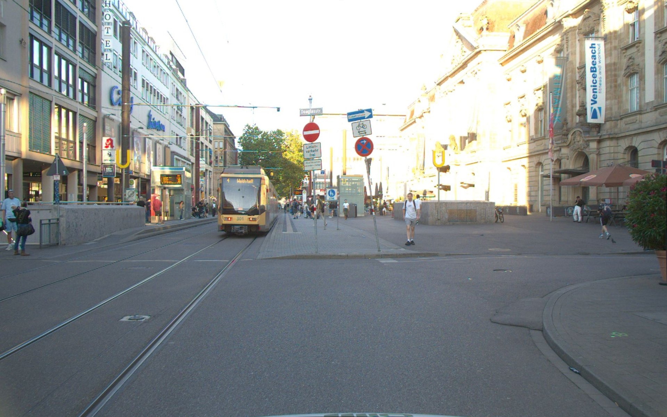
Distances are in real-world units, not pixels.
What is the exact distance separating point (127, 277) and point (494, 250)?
1185cm

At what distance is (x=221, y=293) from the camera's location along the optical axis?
393 inches

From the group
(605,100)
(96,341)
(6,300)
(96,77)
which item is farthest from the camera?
(96,77)

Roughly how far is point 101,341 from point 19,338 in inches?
40.7

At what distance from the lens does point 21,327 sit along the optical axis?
280 inches

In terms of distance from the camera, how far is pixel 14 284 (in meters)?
11.1

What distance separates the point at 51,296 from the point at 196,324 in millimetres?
3825

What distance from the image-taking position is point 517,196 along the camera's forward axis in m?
59.2

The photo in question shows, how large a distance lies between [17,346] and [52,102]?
3535cm

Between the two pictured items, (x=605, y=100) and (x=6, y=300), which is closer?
(x=6, y=300)

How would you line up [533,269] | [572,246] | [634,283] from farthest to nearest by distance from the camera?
[572,246], [533,269], [634,283]

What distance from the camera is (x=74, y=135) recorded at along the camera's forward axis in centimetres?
4143

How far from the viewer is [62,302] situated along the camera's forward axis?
8972 millimetres

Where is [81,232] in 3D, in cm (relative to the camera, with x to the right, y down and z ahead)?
(-1018, 104, 2221)

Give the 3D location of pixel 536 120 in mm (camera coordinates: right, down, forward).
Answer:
(19446, -7885, 55098)

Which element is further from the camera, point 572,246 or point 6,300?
point 572,246

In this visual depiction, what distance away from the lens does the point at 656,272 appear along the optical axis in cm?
1291

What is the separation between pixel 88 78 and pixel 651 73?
41198 mm

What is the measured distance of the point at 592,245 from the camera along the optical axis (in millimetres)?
21005

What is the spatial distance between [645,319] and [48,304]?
8.65 m

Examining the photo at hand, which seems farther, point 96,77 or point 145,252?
point 96,77

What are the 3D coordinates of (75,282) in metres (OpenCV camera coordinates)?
(-5.30, 1.49, 11.28)

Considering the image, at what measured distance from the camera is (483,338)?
22.0 ft
